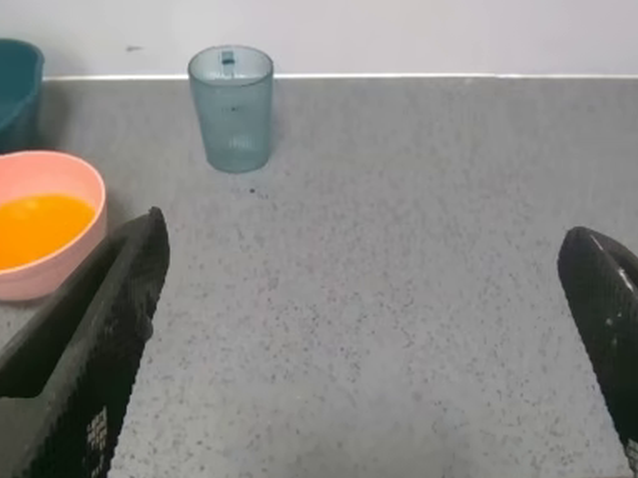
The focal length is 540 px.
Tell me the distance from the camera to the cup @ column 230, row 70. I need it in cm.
57.5cm.
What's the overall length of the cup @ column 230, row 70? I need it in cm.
13.1cm.
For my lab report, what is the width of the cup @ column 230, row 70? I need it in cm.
7.4cm.
